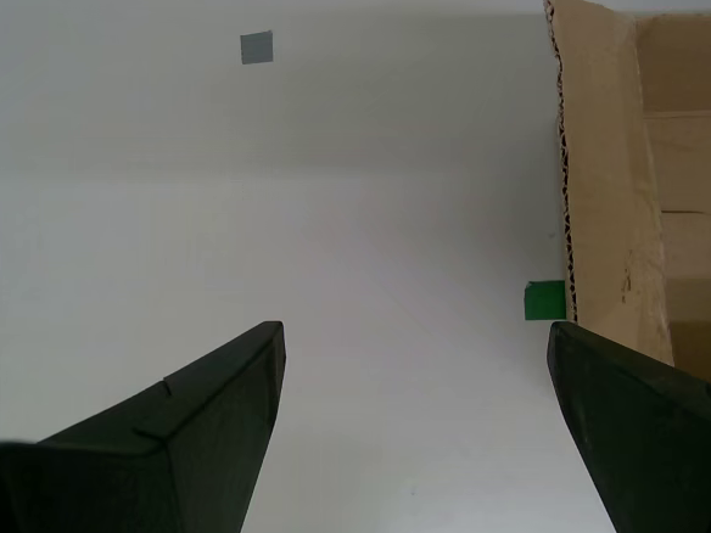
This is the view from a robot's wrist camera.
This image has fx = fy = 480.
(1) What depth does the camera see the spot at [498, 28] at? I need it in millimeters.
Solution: 332
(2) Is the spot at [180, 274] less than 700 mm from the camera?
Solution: Yes
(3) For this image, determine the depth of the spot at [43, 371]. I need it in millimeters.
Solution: 340
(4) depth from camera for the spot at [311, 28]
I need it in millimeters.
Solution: 349
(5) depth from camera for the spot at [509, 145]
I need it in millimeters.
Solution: 322
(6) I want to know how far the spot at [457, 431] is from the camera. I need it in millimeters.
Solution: 305
